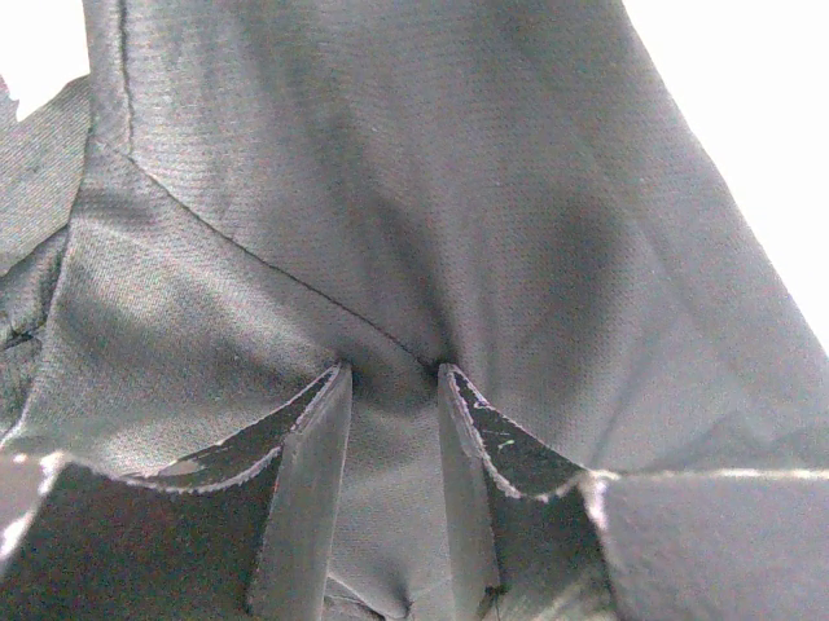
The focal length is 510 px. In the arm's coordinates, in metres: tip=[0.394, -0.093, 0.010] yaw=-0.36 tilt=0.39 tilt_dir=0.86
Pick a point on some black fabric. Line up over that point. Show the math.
Black fabric: pixel (402, 188)
Where the gripper would land: (392, 372)
Error right in the picture: about 0.003 m
Error up in the picture: about 0.054 m
Picture right, in the arm's axes = (cos(yaw), sin(yaw)) = (cos(-0.36), sin(-0.36)) = (0.936, -0.352)
Picture up, in the arm's axes = (-sin(yaw), cos(yaw)) = (0.352, 0.936)
Move = error right * picture right + error up * picture up = 0.003 * (0.936, -0.352) + 0.054 * (0.352, 0.936) = (0.022, 0.049) m
Target = tip + move = (0.394, -0.093) + (0.022, 0.049) = (0.416, -0.044) m
Length of the move = sqrt(0.022^2 + 0.049^2) = 0.054 m
Lined up before moving (within 0.02 m)? 0.054 >= 0.02, so no
